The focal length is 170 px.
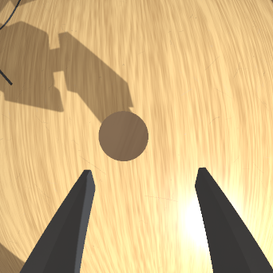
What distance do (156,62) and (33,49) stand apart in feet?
0.537

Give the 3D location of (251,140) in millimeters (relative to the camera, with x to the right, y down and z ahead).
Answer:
(141, 7, 175)

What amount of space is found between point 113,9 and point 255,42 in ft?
0.655

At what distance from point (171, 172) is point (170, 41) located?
15.1cm

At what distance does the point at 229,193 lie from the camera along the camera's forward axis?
0.583 feet

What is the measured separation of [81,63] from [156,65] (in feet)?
0.282

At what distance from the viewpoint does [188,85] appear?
0.570 ft

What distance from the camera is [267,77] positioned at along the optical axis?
17.1 cm

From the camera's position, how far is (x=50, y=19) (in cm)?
17.3

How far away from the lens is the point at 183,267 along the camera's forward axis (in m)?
0.183

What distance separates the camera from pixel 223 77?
0.173 metres

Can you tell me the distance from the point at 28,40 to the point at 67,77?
0.096 meters

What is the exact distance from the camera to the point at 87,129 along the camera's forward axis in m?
0.177

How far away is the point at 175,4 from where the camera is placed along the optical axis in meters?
0.169

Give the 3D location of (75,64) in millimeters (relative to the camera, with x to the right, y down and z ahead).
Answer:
(-72, -83, 175)

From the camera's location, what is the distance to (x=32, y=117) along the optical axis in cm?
17.8

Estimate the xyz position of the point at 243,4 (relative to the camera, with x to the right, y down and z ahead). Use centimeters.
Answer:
(16.5, -20.4, 16.7)

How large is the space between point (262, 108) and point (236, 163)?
8.0 centimetres
